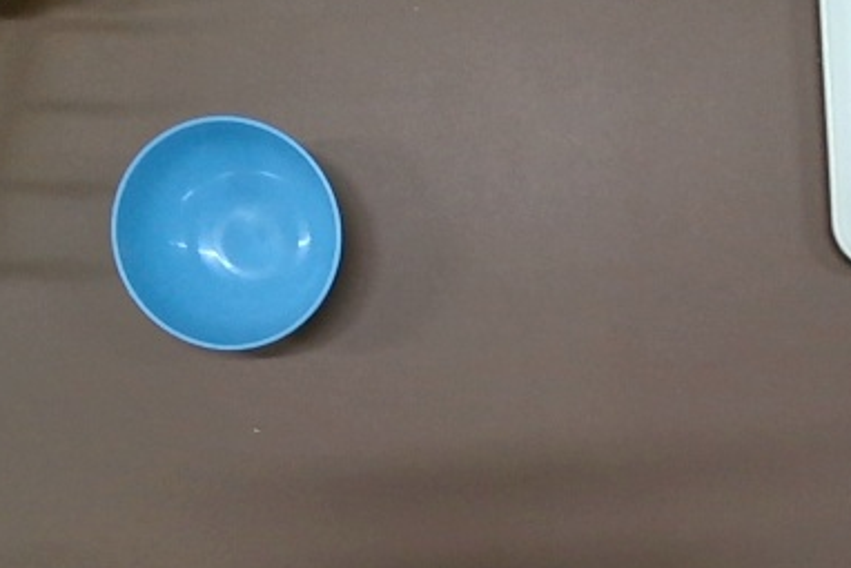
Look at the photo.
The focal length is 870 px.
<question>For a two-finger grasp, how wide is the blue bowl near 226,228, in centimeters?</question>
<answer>13.1cm, roughly.</answer>
